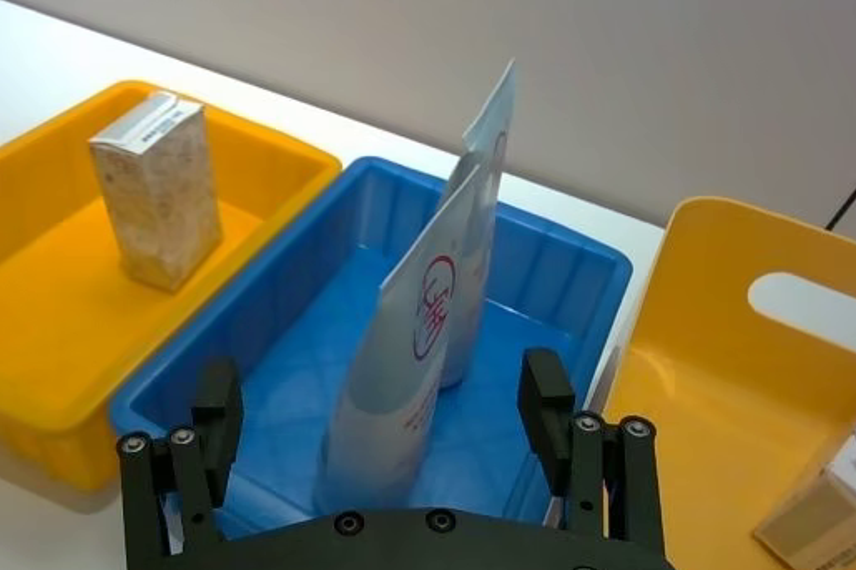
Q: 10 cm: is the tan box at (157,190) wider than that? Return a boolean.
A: False
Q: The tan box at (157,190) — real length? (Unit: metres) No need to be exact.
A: 0.11 m.
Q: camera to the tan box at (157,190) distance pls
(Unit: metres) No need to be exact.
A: 0.35 m.
